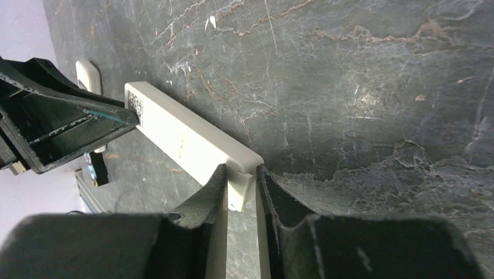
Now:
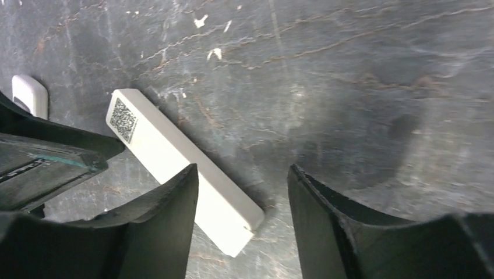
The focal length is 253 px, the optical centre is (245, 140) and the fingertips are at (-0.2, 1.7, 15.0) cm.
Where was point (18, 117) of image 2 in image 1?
[68, 87]
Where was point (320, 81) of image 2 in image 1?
[306, 42]
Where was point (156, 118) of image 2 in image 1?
[161, 99]
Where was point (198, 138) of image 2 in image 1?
[203, 112]
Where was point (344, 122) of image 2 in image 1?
[333, 89]
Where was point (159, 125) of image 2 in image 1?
[165, 104]
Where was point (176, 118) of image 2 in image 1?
[185, 93]
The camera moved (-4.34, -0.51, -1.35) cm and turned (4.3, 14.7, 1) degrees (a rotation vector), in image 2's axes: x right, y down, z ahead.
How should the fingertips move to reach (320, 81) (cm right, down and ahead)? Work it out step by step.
In image 1: (306, 42)
Lens distortion: small
Corrected for the turn = (306, 42) rotated by (-4.3, -14.7, -1) degrees = (238, 65)
Shift in x = 238 - 320 = -82 px
Pixels from centre = 238 - 245 = -7 px
Depth = (focal length × move right - pixels from centre × move ahead) / shift = (253 × (-4.34) - (-7) × (-1.35)) / (-82) = (-1098.02 - 9.45) / (-82) = -1107.47 / (-82) = 13.5 cm
Right of the camera = (x - centre x) × depth / focal length = (320 - 245) × 13.5 / 253 = 4.0 cm
Down from the camera = (y - centre y) × depth / focal length = (81 - 140) × 13.5 / 253 = -3.1 cm
From the fingertips = (right, down, depth) - fingertips = (4.0, -3.1, 13.5) - (-0.2, 1.7, 15.0) = (4.2, -4.8, -1.5) cm
Between the fingers? no
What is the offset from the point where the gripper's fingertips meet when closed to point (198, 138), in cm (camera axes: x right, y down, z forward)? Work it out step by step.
In image 1: (203, 112)
Lens distortion: small
Corrected for the turn = (203, 112) rotated by (-4.3, -14.7, -1) degrees = (132, 131)
Shift in x = 132 - 198 = -66 px
Pixels from centre = 132 - 245 = -113 px
Depth = (focal length × move right - pixels from centre × move ahead) / shift = (253 × (-4.34) - (-113) × (-1.35)) / (-66) = (-1098.02 - 152.55) / (-66) = -1250.57 / (-66) = 18.9 cm
Right of the camera = (x - centre x) × depth / focal length = (198 - 245) × 18.9 / 253 = -3.5 cm
Down from the camera = (y - centre y) × depth / focal length = (138 - 140) × 18.9 / 253 = -0.1 cm
From the fingertips = (right, down, depth) - fingertips = (-3.5, -0.1, 18.9) - (-0.2, 1.7, 15.0) = (-3.3, -1.8, 3.9) cm
Between the fingers? no
